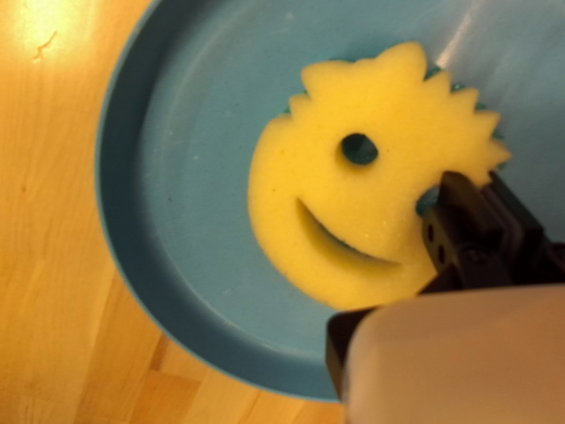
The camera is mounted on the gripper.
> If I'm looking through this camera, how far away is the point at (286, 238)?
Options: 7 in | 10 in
7 in
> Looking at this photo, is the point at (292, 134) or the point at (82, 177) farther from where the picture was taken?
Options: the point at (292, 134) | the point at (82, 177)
the point at (82, 177)
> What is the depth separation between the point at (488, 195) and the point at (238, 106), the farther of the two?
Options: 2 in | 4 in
2 in
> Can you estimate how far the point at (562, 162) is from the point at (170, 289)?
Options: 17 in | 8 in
8 in
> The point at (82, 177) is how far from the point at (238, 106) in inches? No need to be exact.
3 in
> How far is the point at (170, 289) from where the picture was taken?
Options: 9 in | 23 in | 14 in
9 in
